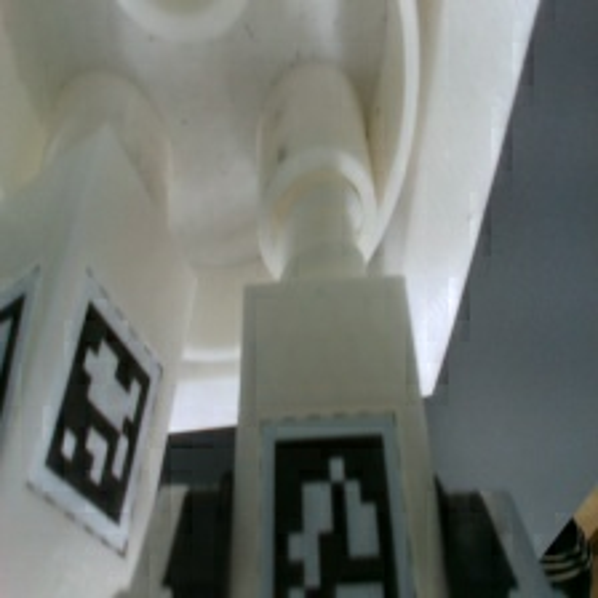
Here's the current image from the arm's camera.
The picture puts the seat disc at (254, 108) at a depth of 123 millimetres.
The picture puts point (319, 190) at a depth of 91 millimetres.
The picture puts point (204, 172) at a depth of 131 millimetres.
